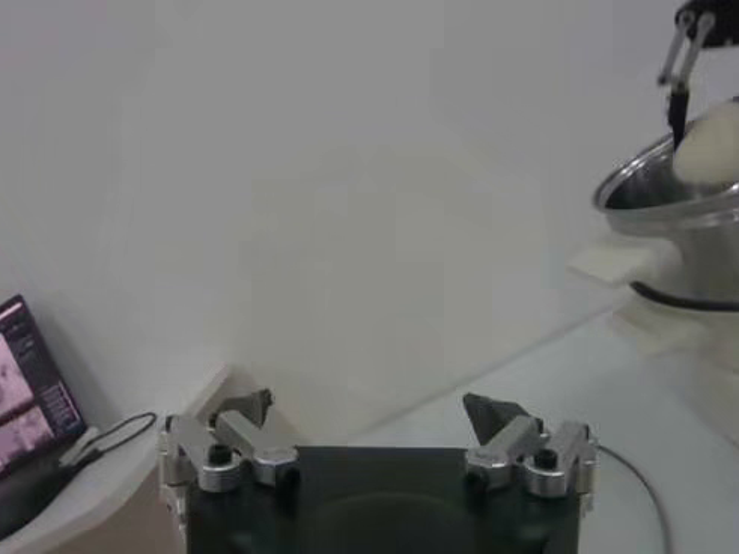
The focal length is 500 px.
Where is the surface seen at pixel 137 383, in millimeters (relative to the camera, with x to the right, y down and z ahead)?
(-366, 167, 763)

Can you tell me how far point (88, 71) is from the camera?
660mm

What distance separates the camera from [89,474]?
0.539 metres

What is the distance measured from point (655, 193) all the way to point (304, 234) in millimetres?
429

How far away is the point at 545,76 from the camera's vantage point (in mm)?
643

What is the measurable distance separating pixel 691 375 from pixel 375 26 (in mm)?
527

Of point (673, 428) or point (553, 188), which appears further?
point (553, 188)

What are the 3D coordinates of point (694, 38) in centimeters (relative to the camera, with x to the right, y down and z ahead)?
(23.6, -17.3, 36.6)

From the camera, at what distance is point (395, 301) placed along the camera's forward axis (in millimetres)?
719

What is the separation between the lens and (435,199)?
2.242 feet

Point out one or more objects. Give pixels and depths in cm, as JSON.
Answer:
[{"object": "held baozi", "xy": [724, 145], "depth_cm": 39.0}]

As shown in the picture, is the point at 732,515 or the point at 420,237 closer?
the point at 732,515

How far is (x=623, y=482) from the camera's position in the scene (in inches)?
16.82

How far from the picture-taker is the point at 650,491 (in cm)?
40.6

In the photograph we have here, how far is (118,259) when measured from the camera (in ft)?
2.359

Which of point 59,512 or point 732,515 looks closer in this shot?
point 732,515

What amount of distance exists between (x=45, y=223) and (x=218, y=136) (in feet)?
0.978

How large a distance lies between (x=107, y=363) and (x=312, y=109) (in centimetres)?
50.1
